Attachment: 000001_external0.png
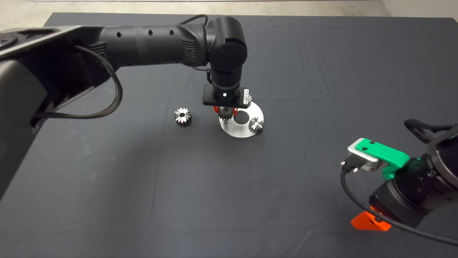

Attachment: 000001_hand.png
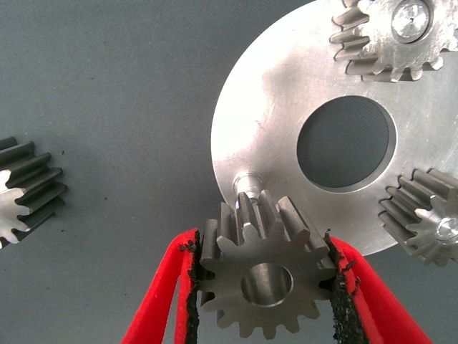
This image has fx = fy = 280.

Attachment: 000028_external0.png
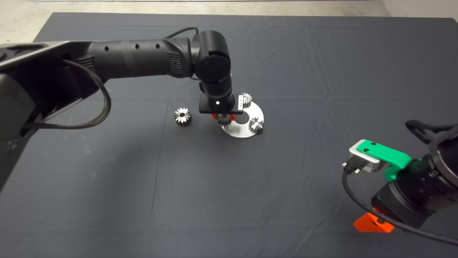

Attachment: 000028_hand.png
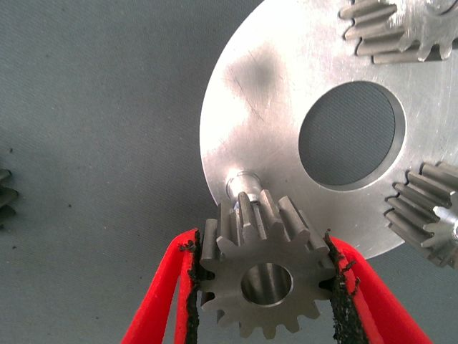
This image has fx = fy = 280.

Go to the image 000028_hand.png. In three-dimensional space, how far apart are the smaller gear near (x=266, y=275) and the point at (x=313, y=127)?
0.077 metres

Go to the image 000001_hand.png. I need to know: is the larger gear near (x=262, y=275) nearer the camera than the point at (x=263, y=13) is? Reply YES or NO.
YES

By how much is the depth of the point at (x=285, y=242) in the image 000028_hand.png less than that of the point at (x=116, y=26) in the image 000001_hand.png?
0.058 metres

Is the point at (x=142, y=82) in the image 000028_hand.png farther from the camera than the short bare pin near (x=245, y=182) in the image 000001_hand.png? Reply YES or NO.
NO

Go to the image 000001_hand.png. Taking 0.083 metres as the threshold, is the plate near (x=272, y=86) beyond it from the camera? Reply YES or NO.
YES

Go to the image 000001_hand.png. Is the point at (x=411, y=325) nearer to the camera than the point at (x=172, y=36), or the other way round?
The point at (x=411, y=325)

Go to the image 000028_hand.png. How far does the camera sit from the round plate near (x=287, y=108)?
0.125 metres

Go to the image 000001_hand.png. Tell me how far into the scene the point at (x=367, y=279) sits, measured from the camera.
0.072 metres

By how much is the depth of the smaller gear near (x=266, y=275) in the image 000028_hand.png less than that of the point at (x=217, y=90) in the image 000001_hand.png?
0.056 metres

